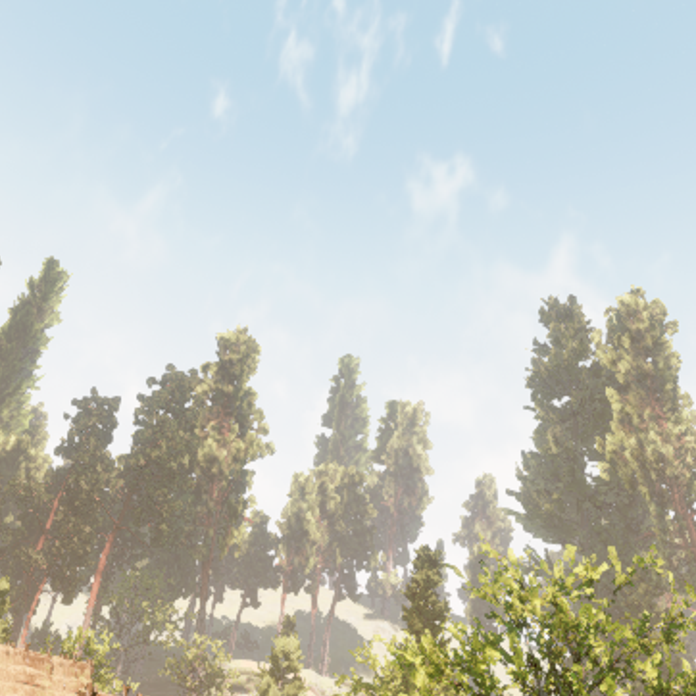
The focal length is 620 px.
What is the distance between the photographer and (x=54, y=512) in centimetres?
7620

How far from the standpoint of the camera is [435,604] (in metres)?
62.5

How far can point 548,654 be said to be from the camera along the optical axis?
3059cm

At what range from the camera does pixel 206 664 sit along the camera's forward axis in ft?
222

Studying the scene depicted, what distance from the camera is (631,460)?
84825mm

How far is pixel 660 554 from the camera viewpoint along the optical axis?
8155 cm

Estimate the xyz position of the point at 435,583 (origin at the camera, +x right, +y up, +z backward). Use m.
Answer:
(7.30, -21.68, -63.67)

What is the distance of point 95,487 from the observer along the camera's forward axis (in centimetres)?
7615

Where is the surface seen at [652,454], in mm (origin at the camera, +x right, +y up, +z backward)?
(36697, -12374, -87475)

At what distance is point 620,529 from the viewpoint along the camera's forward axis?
86764 millimetres

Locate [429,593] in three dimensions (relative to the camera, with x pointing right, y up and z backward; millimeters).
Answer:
(6632, -22190, -62548)

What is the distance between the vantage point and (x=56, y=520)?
241 ft
